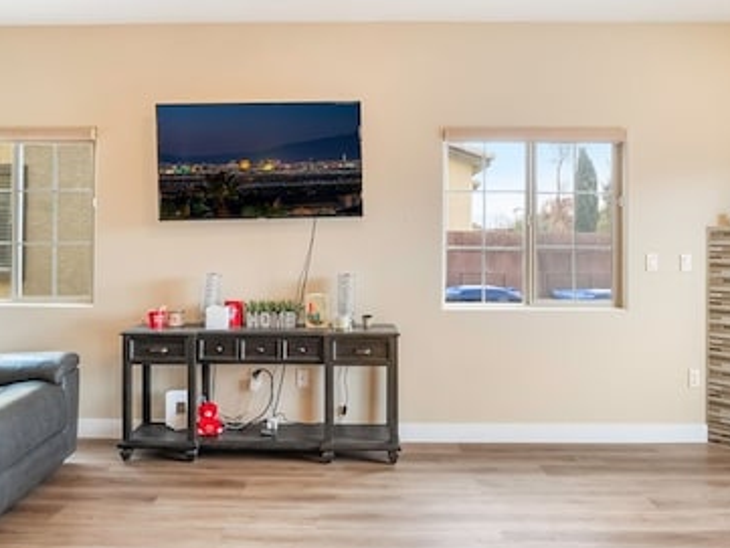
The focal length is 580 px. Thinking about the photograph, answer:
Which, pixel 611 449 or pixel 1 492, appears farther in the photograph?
pixel 611 449

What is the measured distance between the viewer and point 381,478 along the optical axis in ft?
10.7

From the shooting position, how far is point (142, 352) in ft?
11.4

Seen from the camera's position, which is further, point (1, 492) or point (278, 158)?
point (278, 158)

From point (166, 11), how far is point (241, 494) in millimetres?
2857

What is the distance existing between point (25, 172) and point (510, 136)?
3.25 meters

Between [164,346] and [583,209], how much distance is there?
9.26ft

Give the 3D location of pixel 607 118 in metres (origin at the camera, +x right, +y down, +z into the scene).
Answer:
(1.58, -1.02, 3.78)

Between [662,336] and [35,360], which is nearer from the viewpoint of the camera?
[35,360]

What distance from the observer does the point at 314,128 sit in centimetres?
363

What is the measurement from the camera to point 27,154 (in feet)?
12.6

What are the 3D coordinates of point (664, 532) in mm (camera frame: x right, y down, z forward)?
(1320, 1135, 2703)

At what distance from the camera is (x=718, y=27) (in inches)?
148

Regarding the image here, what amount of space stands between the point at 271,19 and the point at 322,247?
4.97ft

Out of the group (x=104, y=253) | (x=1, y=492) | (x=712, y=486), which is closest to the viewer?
(x=1, y=492)

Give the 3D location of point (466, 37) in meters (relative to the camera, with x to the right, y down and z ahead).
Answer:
(0.66, -1.56, 3.74)

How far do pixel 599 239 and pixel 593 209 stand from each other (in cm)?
21

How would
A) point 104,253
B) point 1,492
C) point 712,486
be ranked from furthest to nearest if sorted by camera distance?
point 104,253
point 712,486
point 1,492

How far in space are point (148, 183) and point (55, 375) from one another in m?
1.32

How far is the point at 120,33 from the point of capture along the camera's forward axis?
3.72 meters

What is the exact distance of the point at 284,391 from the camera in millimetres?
3835

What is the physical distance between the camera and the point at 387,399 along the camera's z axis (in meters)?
3.57

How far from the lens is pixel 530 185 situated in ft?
12.7
